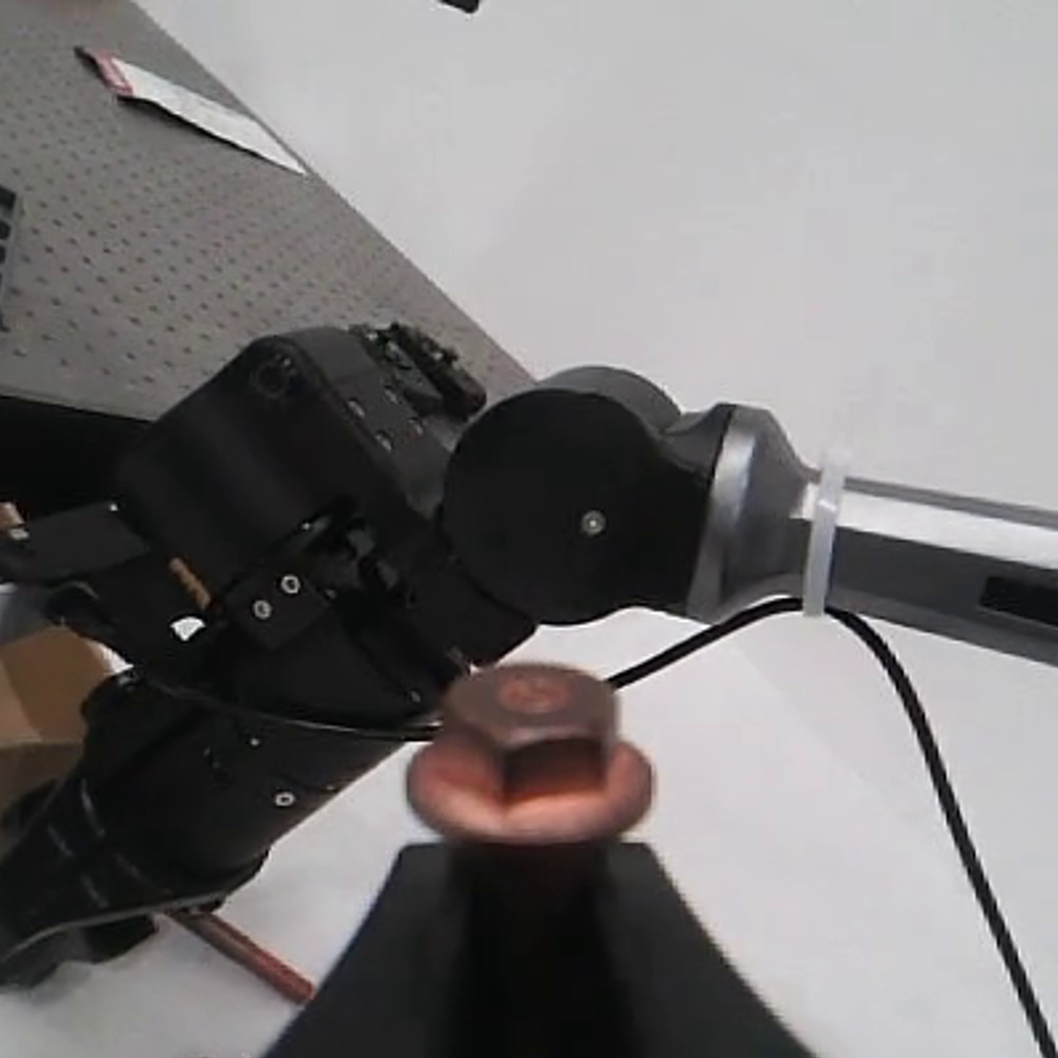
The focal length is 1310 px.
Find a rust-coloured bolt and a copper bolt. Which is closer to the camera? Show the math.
Rust-coloured bolt: pixel (527, 764), depth: about 9.8 cm
Copper bolt: pixel (216, 931), depth: about 47.7 cm
Compare the depths: 9.8 < 47.7
Answer: rust-coloured bolt
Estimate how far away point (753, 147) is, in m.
0.99
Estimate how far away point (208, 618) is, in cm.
36.3
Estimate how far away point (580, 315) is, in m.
1.11
